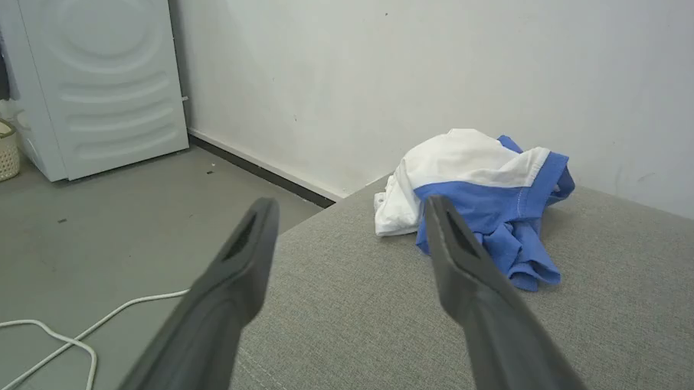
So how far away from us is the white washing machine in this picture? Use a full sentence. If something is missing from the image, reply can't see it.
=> The camera is separated from the white washing machine by 1.149 m.
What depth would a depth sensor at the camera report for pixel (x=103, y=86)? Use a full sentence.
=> Looking through the camera, pixel (x=103, y=86) is about 1.215 m away.
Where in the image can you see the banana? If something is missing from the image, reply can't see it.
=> can't see it
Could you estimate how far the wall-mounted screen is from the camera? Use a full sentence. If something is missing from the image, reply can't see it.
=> can't see it
